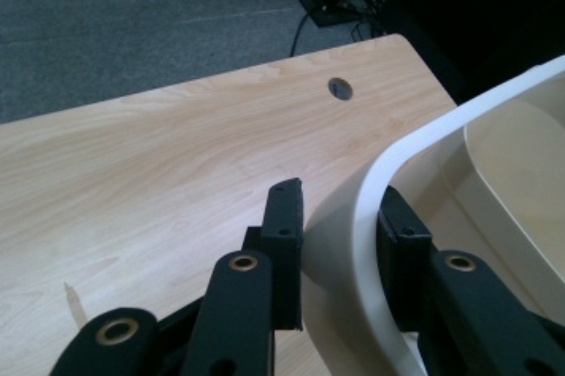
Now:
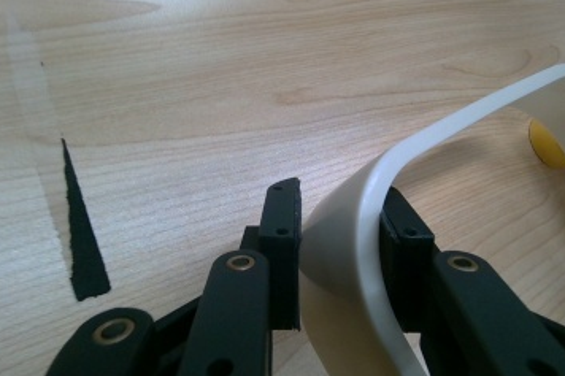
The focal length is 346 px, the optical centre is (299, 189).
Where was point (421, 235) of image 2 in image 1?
on the gripper
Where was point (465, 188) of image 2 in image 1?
hidden
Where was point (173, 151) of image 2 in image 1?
hidden
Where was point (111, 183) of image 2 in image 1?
hidden
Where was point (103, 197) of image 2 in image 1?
hidden
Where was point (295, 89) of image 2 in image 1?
[179, 276]
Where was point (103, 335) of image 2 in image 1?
on the gripper
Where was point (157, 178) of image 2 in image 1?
hidden
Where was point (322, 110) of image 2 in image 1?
[192, 282]
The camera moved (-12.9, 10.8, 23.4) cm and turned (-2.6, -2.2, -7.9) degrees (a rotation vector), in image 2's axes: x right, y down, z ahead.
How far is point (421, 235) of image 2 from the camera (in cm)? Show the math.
In image 1: it moves with the camera, so can't triangulate
Estimated depth: about 7.5 cm
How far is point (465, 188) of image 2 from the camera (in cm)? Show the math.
In image 1: hidden, so can't triangulate
Estimated depth: about 18.2 cm
